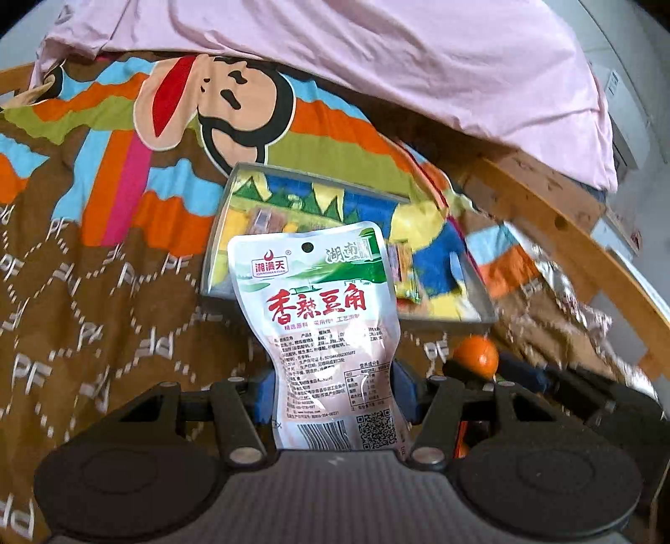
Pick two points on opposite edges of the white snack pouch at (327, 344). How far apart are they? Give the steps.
Real size ≈ 7.0 cm
Opposite edges: (268, 351), (399, 337)
Apparent size = √((399 − 268)² + (351 − 337)²) = 132 px
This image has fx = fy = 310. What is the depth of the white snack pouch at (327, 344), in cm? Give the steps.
Distance from the camera = focal length × real size ÷ apparent size = 310 × 7.0 ÷ 132 = 16.4 cm
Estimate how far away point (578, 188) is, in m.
0.441
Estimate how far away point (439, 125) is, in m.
0.767
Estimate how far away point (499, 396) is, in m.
0.082
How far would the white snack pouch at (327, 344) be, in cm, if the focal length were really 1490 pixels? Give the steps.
Distance from the camera = focal length × real size ÷ apparent size = 1490 × 7.0 ÷ 132 = 79.0 cm
